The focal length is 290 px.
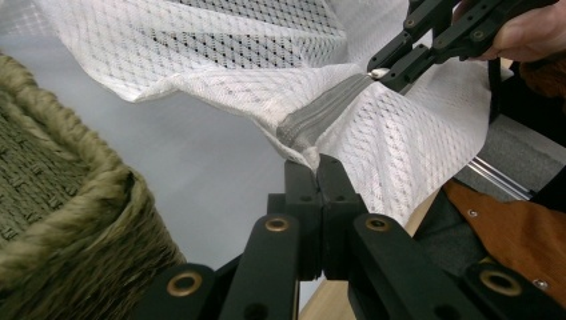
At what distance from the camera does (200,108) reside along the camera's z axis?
0.231 meters

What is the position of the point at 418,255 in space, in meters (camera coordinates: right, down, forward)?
(0.029, 0.021, 0.061)

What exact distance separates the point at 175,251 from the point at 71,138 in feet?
0.215

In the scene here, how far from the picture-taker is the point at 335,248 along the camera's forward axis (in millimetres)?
81

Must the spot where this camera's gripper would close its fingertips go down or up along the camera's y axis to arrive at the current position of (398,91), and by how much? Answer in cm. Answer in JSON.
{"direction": "up", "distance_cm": 5.7}

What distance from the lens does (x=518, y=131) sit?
1335mm

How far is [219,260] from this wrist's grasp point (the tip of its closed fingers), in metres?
0.092

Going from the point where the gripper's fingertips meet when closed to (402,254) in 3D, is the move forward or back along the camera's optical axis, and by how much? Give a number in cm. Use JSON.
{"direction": "back", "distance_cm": 5.1}

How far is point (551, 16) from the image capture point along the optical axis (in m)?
0.179

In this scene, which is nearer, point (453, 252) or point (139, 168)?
point (139, 168)

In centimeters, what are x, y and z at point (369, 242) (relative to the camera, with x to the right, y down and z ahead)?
(2.0, 1.9, 6.6)

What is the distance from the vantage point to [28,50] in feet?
0.752

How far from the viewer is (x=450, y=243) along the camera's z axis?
0.304 meters

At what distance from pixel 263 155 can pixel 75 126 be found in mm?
158

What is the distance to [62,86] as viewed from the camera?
0.712 feet

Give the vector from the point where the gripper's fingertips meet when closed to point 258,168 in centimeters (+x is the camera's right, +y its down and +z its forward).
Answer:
(-2.8, 0.0, 9.8)

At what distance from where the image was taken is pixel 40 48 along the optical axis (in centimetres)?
23.2

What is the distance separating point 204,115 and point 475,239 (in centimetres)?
30.5

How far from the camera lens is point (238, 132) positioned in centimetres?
22.4

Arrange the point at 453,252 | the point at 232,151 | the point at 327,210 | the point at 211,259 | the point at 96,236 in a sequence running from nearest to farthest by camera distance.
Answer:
1. the point at 96,236
2. the point at 327,210
3. the point at 211,259
4. the point at 232,151
5. the point at 453,252

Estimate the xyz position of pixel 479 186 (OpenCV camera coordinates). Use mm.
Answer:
(766, 103, 1107)

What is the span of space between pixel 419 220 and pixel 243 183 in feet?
0.480

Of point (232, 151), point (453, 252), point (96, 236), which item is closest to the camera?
point (96, 236)

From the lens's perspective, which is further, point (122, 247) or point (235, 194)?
point (235, 194)

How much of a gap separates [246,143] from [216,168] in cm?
3.1

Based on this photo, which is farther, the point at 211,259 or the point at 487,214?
the point at 487,214

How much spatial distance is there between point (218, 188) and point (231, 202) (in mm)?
13
